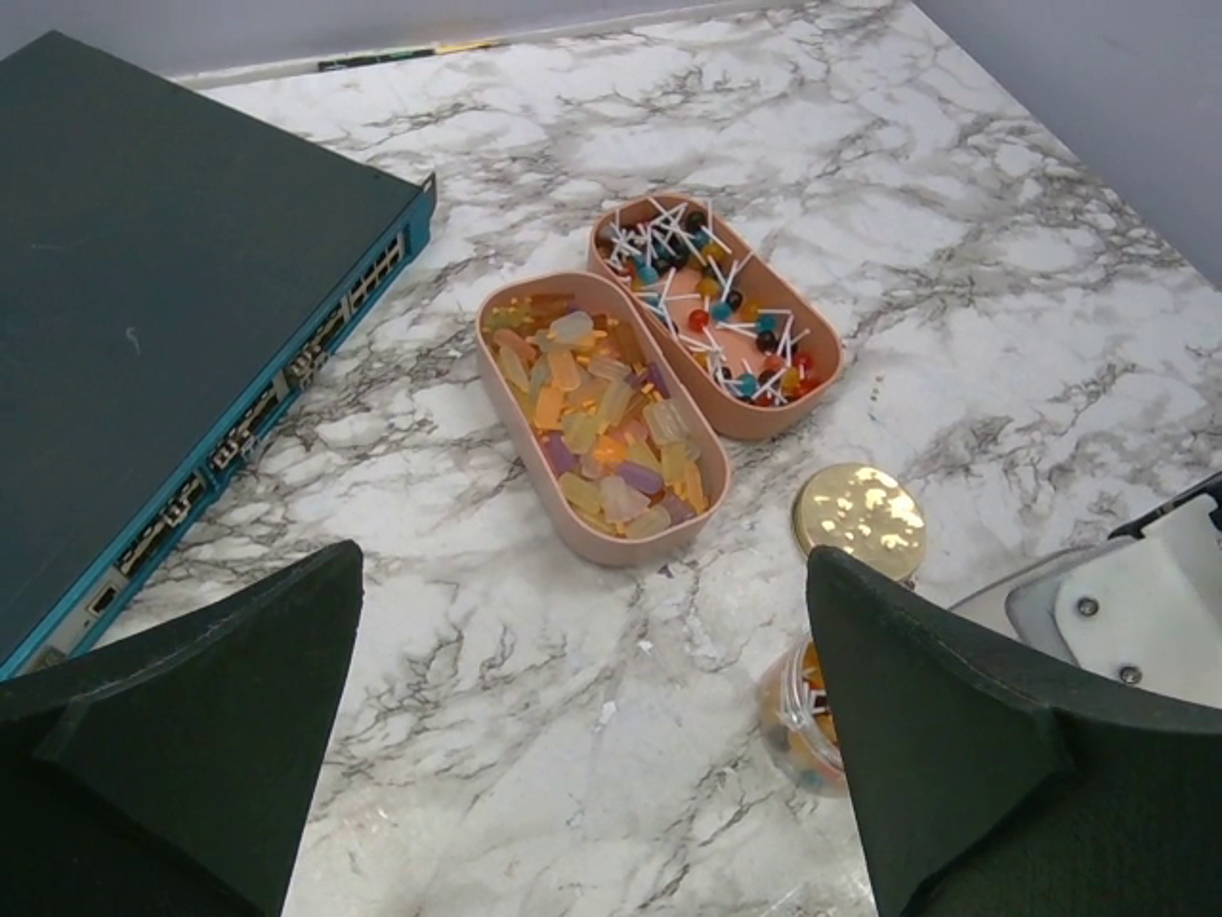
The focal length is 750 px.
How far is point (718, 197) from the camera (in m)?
0.605
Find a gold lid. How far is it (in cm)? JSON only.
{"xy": [854, 507], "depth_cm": 46.5}
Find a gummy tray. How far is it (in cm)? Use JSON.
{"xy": [600, 297], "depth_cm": 48.7}
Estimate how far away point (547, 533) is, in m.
0.435
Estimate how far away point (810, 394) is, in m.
0.461
